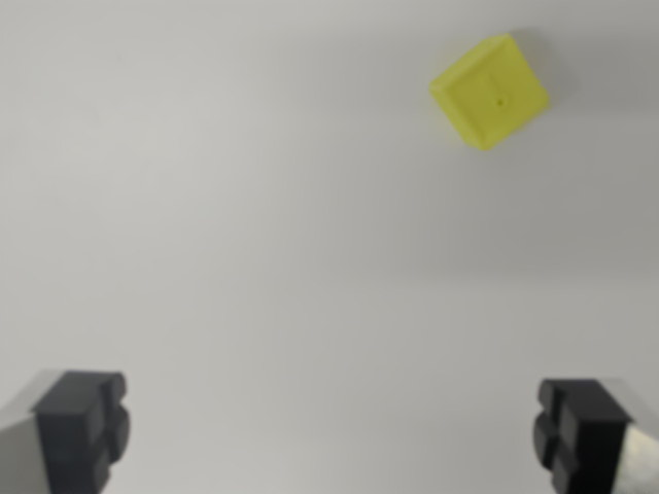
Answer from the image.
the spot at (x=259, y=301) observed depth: 448 millimeters.
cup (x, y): Not in view.
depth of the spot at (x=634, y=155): 414 millimeters.
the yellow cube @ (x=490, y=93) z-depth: 352 millimeters.
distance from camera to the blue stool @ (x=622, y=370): No blue stool visible.
